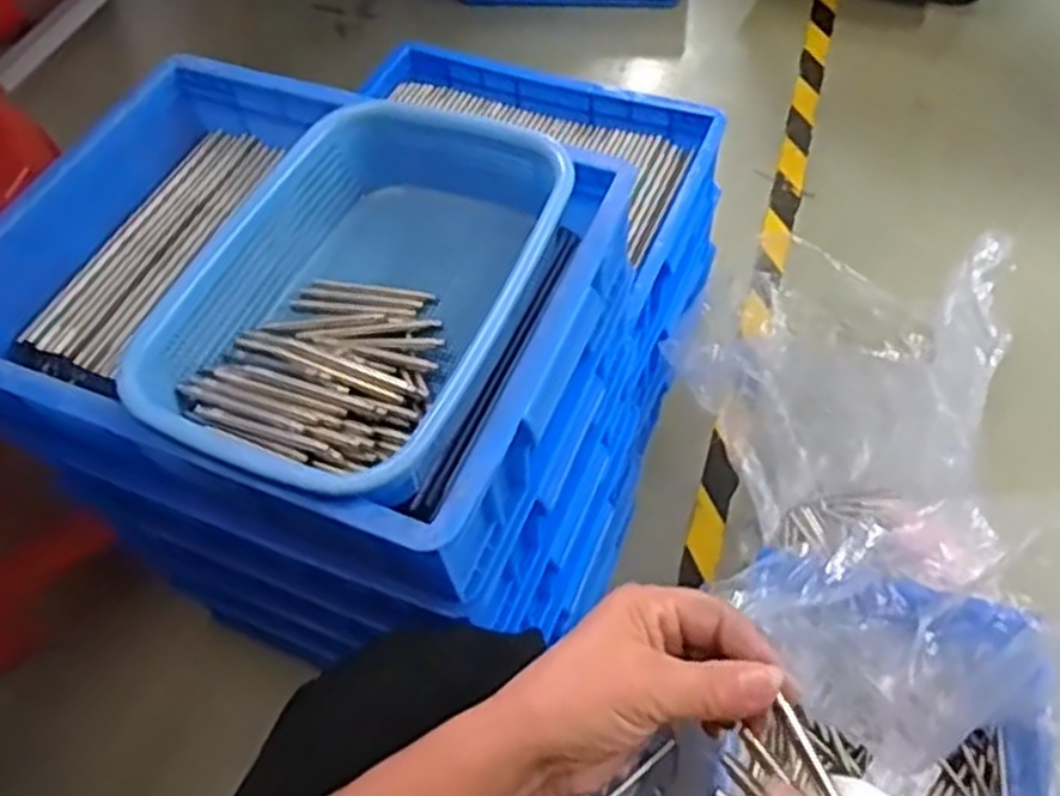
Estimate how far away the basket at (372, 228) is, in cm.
59.2
